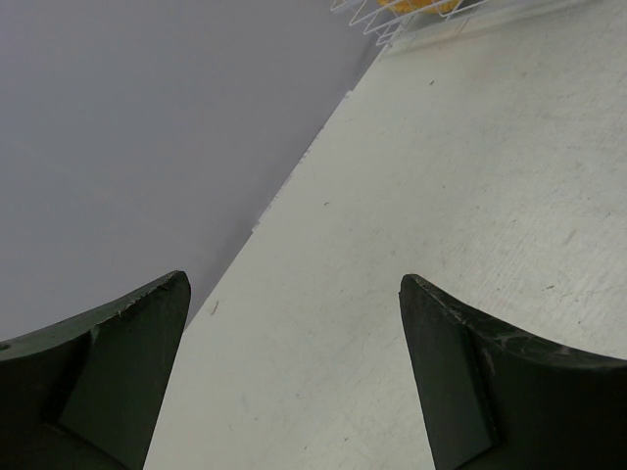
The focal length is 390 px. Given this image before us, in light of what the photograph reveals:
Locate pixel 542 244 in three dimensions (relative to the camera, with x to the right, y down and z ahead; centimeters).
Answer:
(16.5, 0.4, 26.6)

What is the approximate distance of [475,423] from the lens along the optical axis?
0.082 m

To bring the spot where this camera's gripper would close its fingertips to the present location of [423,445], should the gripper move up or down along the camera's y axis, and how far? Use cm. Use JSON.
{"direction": "down", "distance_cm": 12.1}

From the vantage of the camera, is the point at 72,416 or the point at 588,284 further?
the point at 588,284

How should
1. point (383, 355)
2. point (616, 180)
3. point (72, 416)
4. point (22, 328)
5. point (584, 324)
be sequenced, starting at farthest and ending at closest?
point (22, 328), point (383, 355), point (616, 180), point (584, 324), point (72, 416)

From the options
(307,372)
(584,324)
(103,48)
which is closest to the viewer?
(584,324)

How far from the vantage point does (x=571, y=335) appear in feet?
0.731

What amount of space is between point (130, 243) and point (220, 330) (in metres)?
0.223

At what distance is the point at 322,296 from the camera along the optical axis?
1.410 ft

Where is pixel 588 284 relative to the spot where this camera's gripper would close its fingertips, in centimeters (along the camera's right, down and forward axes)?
(17.6, 1.1, 8.0)

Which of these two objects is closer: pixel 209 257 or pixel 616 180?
pixel 616 180

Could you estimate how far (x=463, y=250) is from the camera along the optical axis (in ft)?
1.033

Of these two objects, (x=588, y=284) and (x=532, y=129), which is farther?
(x=532, y=129)

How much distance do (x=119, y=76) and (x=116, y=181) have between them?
0.521 feet

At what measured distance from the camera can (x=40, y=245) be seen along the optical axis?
590mm

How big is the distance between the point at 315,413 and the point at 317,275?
161 millimetres

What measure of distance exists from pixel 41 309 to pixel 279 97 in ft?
1.750

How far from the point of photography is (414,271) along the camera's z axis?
0.344 metres

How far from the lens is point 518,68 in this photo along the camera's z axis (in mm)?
380

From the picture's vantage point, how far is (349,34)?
70.7cm

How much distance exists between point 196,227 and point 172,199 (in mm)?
65

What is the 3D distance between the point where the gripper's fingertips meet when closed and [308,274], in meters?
0.330

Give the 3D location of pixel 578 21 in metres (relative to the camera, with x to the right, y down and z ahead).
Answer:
(0.251, -0.201, 0.351)

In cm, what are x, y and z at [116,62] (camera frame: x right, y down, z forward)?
(-28.4, -26.4, 56.9)

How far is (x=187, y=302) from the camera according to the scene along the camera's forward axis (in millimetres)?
153

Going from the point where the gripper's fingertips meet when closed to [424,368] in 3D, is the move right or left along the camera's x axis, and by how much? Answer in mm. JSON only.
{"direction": "right", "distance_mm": 42}

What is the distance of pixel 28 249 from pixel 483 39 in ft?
2.290
